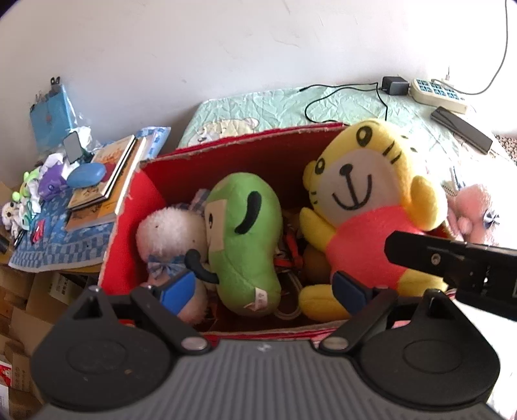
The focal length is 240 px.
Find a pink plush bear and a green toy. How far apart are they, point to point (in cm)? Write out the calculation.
Pink plush bear: at (472, 217), depth: about 22.8 cm
Green toy: at (252, 225), depth: about 18.2 cm
Gap in the image plane: about 28.0 cm
Depth gap = 22.8 - 18.2 = 4.6 cm
Distance = sqrt(gap in the image plane^2 + depth gap^2) = sqrt(28.0^2 + 4.6^2) = 28.4 cm
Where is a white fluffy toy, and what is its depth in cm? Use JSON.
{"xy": [171, 231], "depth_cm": 20.6}
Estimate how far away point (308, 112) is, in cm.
47.7
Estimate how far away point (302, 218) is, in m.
0.225
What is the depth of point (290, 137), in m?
0.239
